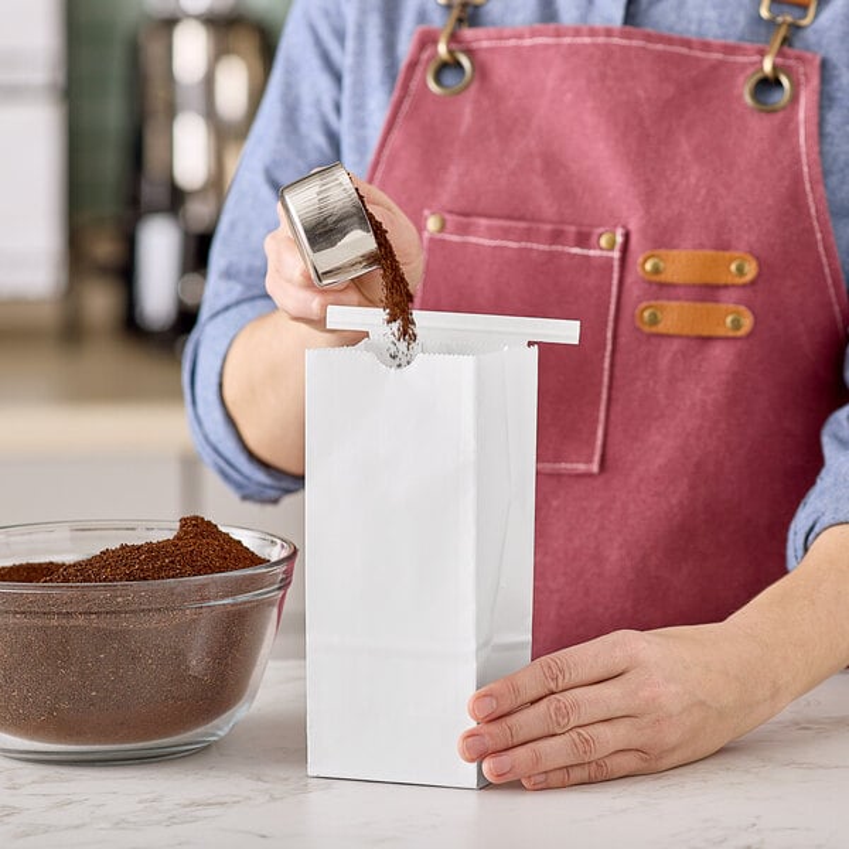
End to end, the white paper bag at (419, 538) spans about 0.24 m.
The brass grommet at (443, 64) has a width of 0.03 m.
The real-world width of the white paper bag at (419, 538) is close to 0.11 m.
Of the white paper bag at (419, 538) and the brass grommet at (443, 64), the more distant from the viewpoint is the brass grommet.
